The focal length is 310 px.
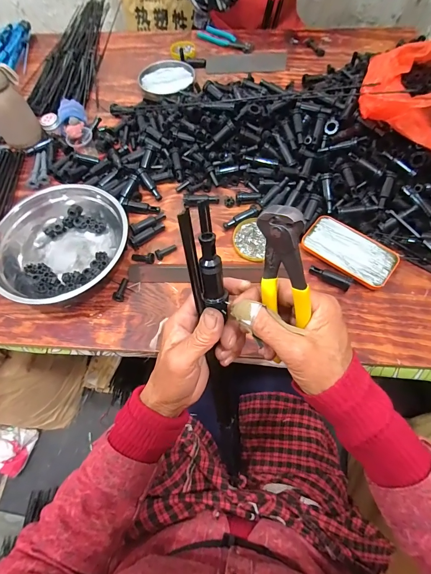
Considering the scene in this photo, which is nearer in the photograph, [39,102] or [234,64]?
[39,102]

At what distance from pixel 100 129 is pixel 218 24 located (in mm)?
749

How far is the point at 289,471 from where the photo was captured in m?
0.493

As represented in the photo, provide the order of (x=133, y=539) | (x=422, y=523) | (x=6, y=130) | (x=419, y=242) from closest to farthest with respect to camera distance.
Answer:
(x=422, y=523)
(x=133, y=539)
(x=419, y=242)
(x=6, y=130)

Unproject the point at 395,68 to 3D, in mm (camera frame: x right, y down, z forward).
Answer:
(317, -385, 546)

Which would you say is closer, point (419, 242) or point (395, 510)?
point (395, 510)

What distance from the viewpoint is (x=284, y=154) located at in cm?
57.2

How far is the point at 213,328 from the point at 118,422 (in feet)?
0.472

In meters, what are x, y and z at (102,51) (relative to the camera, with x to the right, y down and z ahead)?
(-0.307, -0.644, 0.846)

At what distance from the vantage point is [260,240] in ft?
1.765

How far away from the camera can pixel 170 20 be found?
4.290 ft

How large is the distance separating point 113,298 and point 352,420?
38.3 cm

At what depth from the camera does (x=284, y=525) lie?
0.415 m

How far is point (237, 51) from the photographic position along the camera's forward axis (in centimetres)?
81.8

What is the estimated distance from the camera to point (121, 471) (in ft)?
0.977

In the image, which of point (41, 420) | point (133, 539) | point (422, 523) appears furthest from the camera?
point (41, 420)

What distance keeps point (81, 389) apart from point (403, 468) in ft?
3.608

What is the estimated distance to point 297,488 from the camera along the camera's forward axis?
47.7 centimetres

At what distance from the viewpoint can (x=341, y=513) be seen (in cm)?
45.8

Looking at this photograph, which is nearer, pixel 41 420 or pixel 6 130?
pixel 6 130

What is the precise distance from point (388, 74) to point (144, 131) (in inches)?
18.07

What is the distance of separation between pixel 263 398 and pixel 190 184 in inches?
16.61

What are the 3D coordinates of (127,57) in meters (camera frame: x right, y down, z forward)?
(-0.237, -0.616, 0.832)
